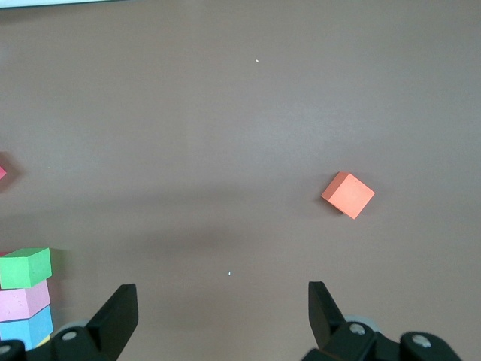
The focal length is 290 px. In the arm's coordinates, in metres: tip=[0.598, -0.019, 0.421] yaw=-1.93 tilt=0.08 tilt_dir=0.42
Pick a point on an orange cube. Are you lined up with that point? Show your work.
Orange cube: pixel (346, 192)
Going straight down, the gripper lands at: (246, 198)
Error right in the image ≈ 0.183 m
Error up in the image ≈ 0.015 m
Image right, in the arm's axes = (cos(yaw), sin(yaw)) = (cos(-1.93), sin(-1.93)) = (-0.352, -0.936)
Image up, in the arm's axes = (-sin(yaw), cos(yaw)) = (0.936, -0.352)
Move = error right · image right + error up · image up = 0.183 · (-0.352, -0.936) + 0.015 · (0.936, -0.352) = (-0.050, -0.177) m
Target = tip + move = (0.598, -0.019) + (-0.050, -0.177) = (0.548, -0.196) m
Distance to move = √((-0.050)² + (-0.177)²) = 0.184 m
Lined up (within 0.02 m)? 0.184 ≥ 0.02, so no
